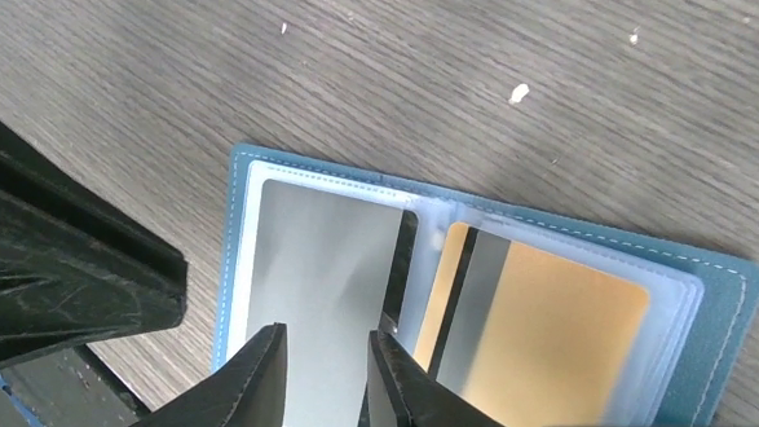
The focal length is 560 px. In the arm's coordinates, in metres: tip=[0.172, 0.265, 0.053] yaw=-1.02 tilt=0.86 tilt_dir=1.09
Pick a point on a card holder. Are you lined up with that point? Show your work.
Card holder: at (339, 232)
Spot straight below the gripper: (375, 315)
Offset right in the image ≈ -0.012 m
Offset up in the image ≈ 0.026 m
Image right, in the arm's axes = (cos(yaw), sin(yaw)) = (cos(-1.02), sin(-1.02)) = (0.523, -0.852)
Image up, in the arm's axes = (-sin(yaw), cos(yaw)) = (0.852, 0.523)
Move = offset right × image right + offset up × image up = -0.012 × (0.523, -0.852) + 0.026 × (0.852, 0.523) = (0.016, 0.024) m
Goal = tip + move = (0.172, 0.265) + (0.016, 0.024) = (0.188, 0.289) m
Distance to move = √(0.016² + 0.024²) = 0.029 m
Lined up (within 0.02 m)? 0.029 ≥ 0.02, so no
